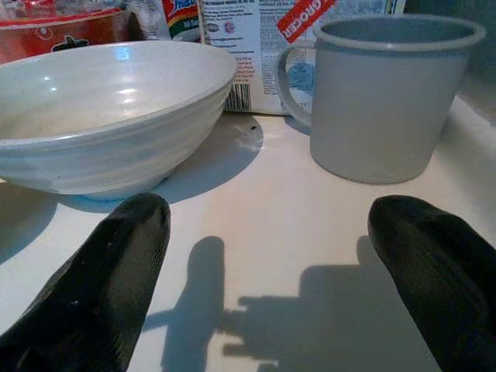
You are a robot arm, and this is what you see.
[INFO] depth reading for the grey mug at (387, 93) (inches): 6
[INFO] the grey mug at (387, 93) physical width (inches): 4
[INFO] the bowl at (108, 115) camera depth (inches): 10
